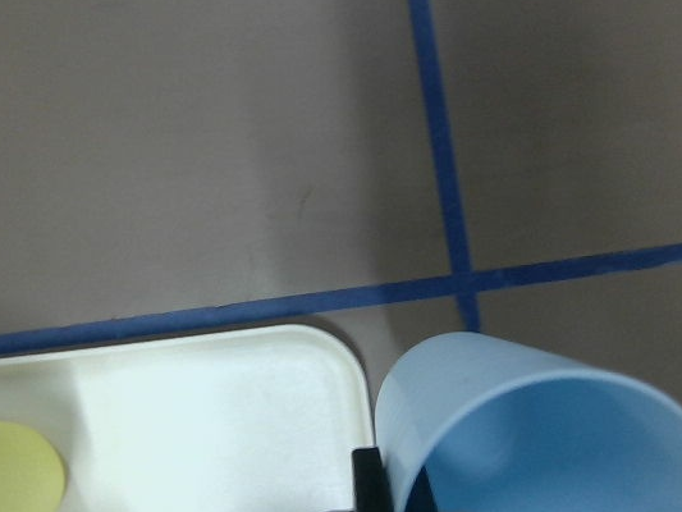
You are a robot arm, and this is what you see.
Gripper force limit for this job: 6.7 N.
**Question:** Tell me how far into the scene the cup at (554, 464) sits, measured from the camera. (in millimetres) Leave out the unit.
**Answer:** 201

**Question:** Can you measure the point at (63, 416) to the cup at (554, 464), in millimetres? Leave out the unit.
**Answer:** 225

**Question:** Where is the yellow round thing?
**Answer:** The yellow round thing is in the white tray.

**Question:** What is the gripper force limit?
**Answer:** 6.7 N

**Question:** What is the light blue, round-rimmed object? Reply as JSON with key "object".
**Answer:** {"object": "cup"}

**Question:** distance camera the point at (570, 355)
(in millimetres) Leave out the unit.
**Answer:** 288

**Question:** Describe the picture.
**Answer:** A close-up view shows a light blue cup by the gripper, next to a white tray holding something yellow and round, on a grey-brown surface with crossing blue lines.

